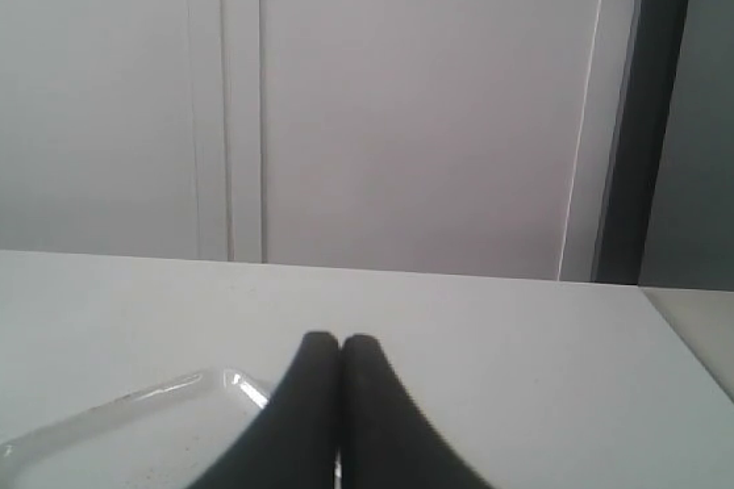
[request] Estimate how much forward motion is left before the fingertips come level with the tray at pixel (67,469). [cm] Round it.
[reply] That'd be 24cm.
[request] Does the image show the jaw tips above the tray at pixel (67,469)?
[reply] Yes.
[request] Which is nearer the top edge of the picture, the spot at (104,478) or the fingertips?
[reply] The fingertips are closer to the top edge than the spot at (104,478).
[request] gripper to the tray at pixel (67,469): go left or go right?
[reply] Left, as far as I can tell.
